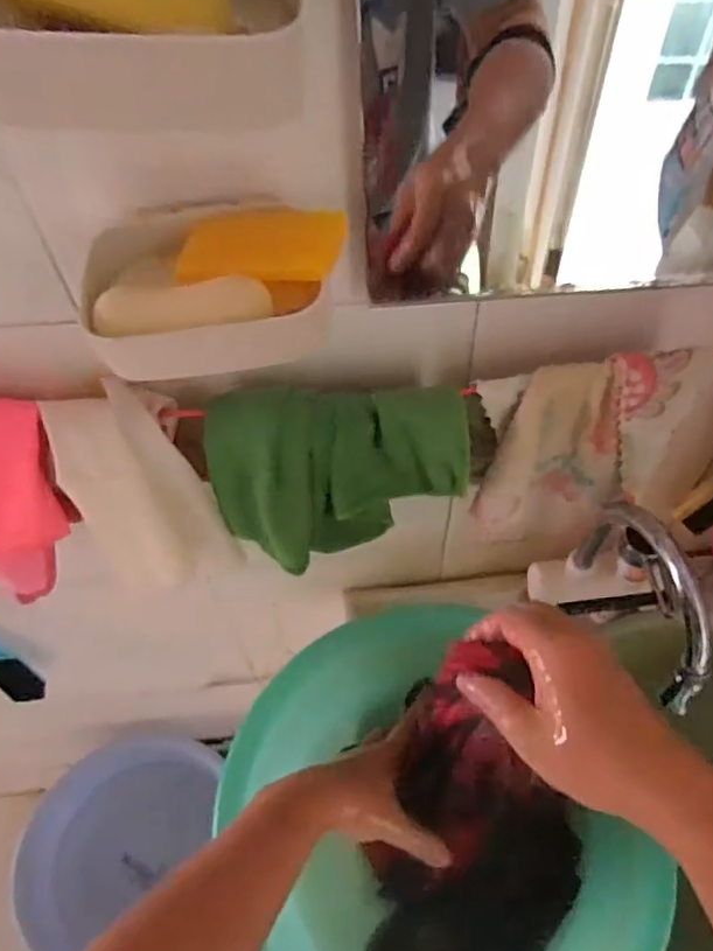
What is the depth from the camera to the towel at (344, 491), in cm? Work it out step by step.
Edge pixels: (206, 476), (470, 476)
True size across the line of sight ≈ 18.6 cm
Apparent size = 470 − 206 = 264 px
Focal length ≈ 660 px
Depth = focal length × true size / apparent size = 660 × 18.6 / 264 = 46.5 cm
